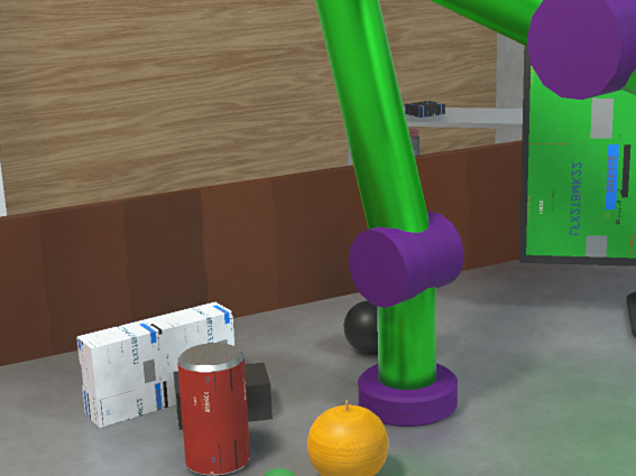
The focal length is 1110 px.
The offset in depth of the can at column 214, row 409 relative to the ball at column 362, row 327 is -28 cm.
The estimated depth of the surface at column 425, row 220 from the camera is 119 cm.
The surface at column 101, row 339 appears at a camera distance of 123 cm.
